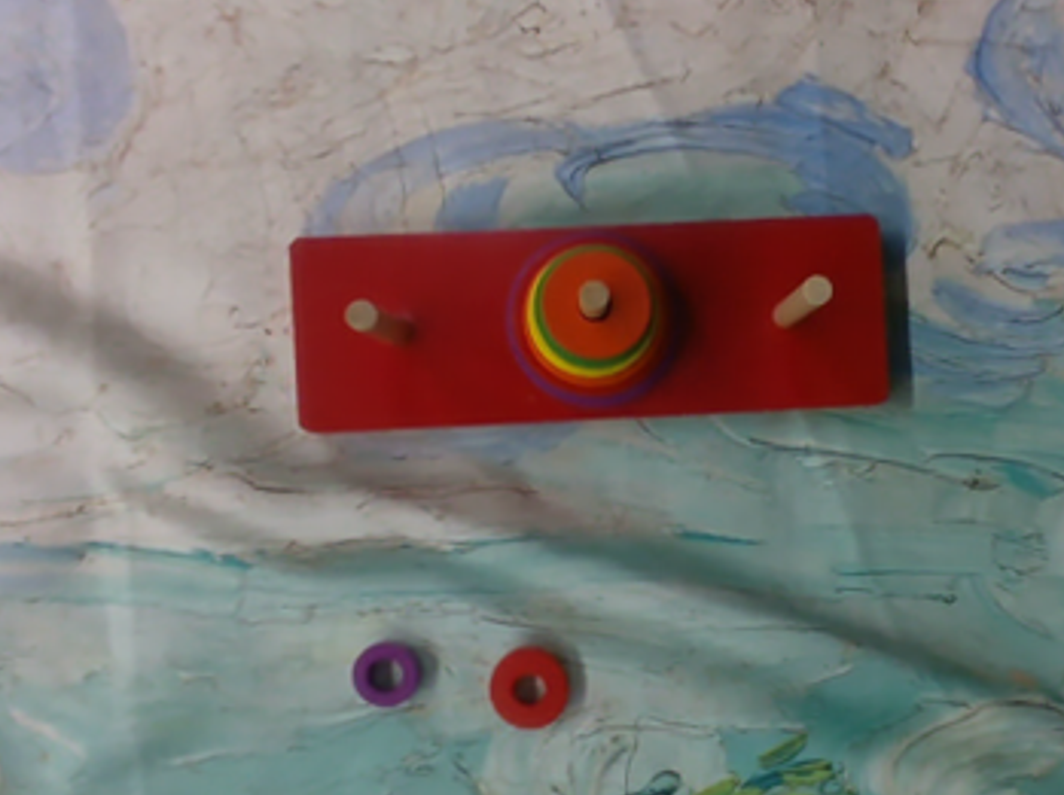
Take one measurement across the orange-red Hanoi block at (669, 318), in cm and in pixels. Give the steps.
Physical size ≈ 17.7 cm
Edge pixels: (297, 336), (882, 308)
Size in the image = √((882 - 297)² + (336 - 308)²) = 586 px
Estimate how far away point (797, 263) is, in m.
0.42
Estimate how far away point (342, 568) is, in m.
0.42
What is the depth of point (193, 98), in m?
0.42
